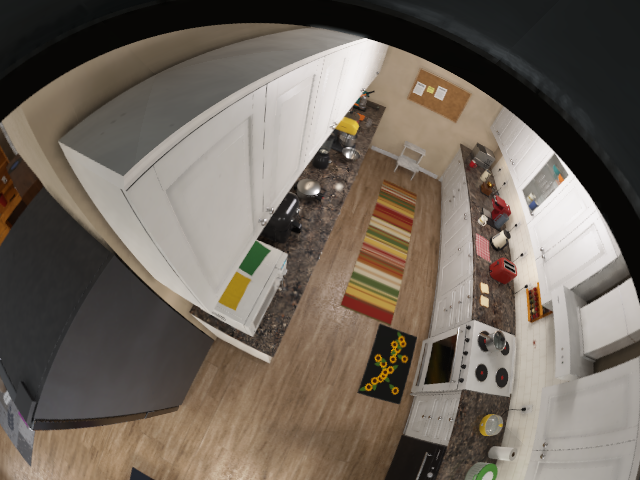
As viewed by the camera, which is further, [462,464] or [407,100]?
[407,100]

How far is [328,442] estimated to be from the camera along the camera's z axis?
1.735 m

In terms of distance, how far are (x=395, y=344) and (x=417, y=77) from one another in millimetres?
3704

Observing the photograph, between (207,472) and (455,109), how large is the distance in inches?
218.75

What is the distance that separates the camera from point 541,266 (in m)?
1.379

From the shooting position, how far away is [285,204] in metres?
1.584

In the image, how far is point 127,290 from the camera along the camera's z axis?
752 millimetres

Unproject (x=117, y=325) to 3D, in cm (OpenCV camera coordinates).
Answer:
(-84.5, 35.7, 72.1)

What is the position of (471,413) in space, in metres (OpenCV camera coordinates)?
(1.146, 1.312, 1.251)

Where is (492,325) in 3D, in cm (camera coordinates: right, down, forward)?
(153.7, 76.2, 169.2)

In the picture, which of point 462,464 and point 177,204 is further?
point 462,464

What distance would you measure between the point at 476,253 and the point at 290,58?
2.352 metres

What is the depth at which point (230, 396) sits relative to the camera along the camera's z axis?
1833 millimetres

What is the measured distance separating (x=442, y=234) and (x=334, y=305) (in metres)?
1.896

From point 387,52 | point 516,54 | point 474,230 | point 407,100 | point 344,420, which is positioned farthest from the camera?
point 407,100

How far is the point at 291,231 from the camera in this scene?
178.6 centimetres

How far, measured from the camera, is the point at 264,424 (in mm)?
1747

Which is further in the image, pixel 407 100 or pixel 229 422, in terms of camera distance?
pixel 407 100

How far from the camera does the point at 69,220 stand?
2.127 feet

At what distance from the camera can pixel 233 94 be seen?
1.441 ft

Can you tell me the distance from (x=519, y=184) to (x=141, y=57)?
3.105 m

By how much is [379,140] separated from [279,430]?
14.777 feet

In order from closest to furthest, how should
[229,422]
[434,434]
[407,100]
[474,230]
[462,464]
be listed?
[462,464]
[434,434]
[229,422]
[474,230]
[407,100]
